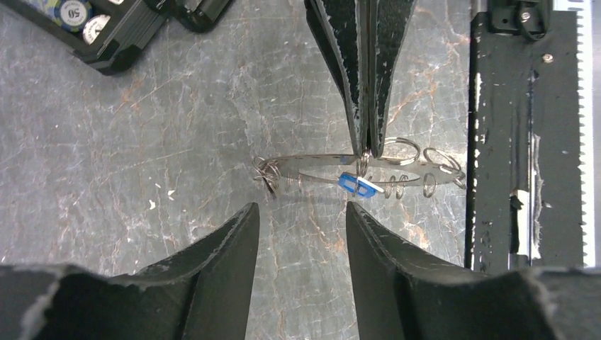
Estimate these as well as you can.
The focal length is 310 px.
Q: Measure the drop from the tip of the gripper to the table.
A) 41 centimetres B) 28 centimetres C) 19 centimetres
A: C)
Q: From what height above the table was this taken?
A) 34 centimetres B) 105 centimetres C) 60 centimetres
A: A)
